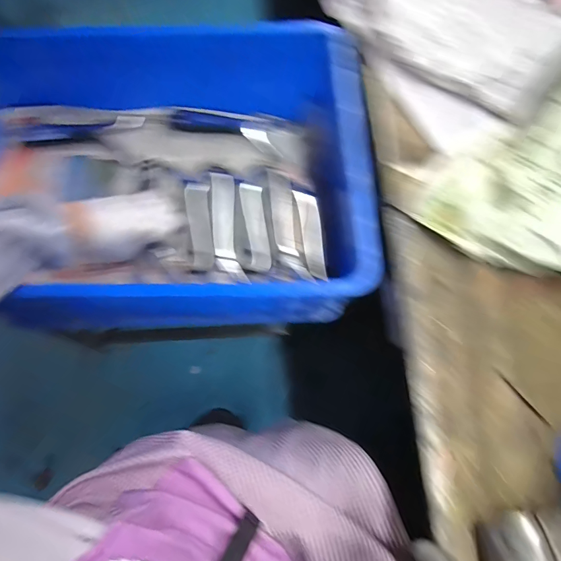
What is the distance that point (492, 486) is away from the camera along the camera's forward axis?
0.359 m

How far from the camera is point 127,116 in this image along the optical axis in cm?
60.2

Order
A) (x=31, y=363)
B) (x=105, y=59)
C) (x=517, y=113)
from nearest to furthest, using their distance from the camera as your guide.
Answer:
(x=517, y=113) < (x=105, y=59) < (x=31, y=363)

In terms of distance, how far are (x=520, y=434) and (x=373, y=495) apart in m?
0.176

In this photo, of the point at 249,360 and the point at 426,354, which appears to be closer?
the point at 426,354

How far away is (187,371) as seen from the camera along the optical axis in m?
1.101

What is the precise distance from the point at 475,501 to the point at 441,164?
1.178 ft

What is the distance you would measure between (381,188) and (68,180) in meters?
0.450

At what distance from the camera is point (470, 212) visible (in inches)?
16.19

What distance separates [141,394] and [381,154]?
36.84 inches

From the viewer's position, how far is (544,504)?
34.8 centimetres

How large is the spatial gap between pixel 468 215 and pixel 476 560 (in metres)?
0.336

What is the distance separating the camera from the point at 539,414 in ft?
1.236

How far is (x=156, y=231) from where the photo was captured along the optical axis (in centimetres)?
46.6

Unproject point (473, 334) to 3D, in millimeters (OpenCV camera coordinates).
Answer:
(205, 58, 396)

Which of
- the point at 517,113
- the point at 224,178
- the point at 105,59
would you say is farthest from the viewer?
the point at 105,59

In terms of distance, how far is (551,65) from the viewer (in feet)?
1.385

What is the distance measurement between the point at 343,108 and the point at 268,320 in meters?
0.742

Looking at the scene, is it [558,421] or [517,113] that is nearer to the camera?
[558,421]

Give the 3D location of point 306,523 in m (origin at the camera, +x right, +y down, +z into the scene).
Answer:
(0.029, 0.273, 0.419)

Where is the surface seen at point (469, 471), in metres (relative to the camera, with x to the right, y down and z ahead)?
(0.185, 0.187, 0.365)

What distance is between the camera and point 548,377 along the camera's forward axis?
38.9 centimetres
